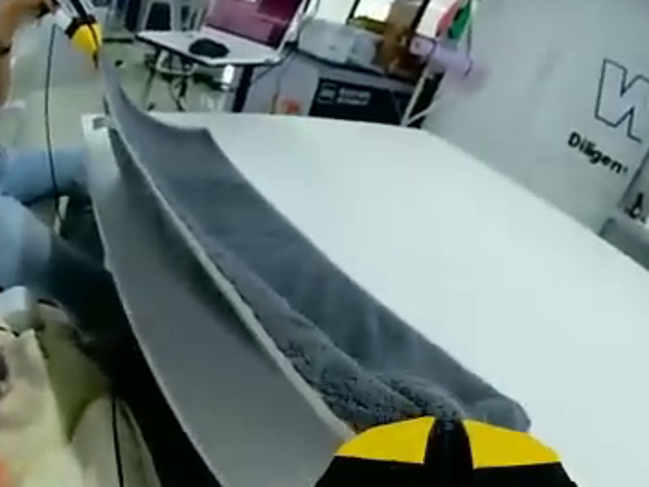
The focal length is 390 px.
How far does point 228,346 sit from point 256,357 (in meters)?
0.027

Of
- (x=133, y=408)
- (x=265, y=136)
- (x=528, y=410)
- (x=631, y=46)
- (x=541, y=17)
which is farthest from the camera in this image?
(x=541, y=17)

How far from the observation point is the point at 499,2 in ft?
7.775

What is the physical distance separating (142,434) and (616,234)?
108.63 inches

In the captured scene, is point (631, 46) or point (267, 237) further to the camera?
point (631, 46)

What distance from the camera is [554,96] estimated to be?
2330 millimetres

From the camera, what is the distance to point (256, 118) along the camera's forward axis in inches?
35.34

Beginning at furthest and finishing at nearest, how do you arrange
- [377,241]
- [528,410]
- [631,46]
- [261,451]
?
[631,46], [377,241], [528,410], [261,451]

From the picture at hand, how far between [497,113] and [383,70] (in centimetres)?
94.7

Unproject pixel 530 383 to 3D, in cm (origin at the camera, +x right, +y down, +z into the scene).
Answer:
(22.3, 16.2, 37.4)

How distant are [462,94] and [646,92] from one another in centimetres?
142.4

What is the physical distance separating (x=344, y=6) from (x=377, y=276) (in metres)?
4.981

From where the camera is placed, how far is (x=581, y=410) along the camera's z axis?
34.4 centimetres

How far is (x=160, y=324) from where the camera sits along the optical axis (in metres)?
0.330

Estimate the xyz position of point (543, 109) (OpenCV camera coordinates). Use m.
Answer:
(1.548, -1.016, 2.411)

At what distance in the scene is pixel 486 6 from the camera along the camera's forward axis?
2443mm

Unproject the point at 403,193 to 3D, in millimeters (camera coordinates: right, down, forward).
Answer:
(154, -98, 750)

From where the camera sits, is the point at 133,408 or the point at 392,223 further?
the point at 392,223

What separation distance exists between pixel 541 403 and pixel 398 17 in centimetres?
450.5

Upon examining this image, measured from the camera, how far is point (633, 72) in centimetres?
187.2

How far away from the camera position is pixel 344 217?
23.49 inches

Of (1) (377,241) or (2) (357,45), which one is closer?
(1) (377,241)

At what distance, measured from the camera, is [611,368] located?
0.424 metres
